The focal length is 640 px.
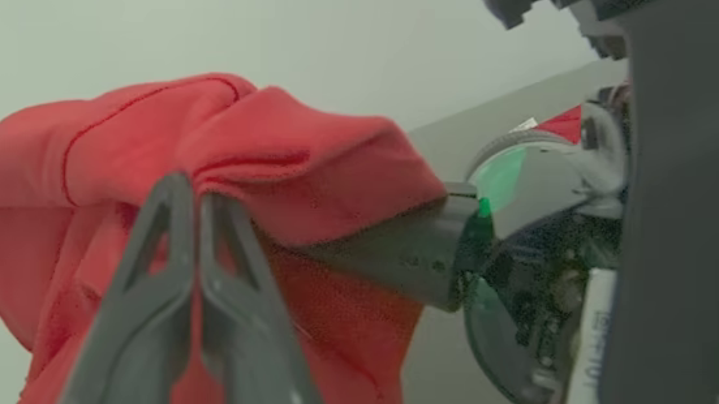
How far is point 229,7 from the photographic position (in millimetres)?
695

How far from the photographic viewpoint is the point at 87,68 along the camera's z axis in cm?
59.7

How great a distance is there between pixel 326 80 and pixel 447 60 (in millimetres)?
230

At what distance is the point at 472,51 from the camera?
101.2cm

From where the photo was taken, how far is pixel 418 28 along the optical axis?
3.004 ft

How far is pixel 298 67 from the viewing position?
0.790 metres

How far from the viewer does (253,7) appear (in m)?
0.718

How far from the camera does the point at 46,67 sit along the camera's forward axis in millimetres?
565

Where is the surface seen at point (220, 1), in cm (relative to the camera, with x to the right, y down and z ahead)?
(-15.0, -22.3, 68.6)

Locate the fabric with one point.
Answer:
(133, 159)

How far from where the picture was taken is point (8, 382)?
62.9cm

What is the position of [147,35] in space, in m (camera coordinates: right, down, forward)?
(-0.218, -0.176, 0.635)
